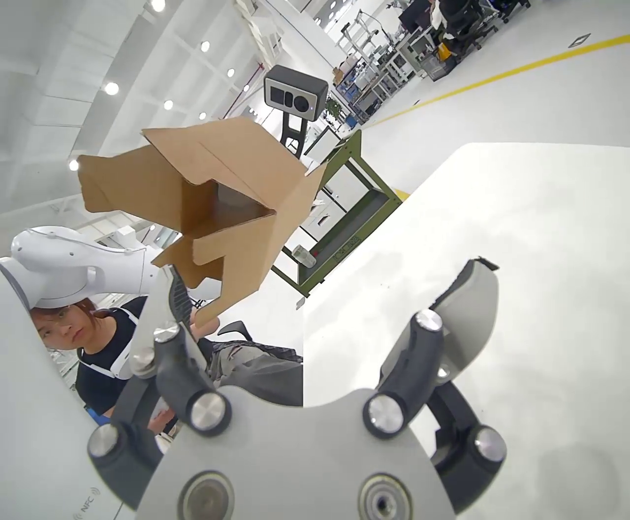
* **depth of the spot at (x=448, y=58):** 3.12 meters
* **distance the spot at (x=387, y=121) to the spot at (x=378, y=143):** 0.79 meters
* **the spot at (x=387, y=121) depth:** 4.23 meters
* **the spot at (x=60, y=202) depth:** 4.19 meters
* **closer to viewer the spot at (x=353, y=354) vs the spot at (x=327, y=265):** the spot at (x=353, y=354)
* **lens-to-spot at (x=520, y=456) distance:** 0.17 meters
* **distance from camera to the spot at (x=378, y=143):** 3.82 meters
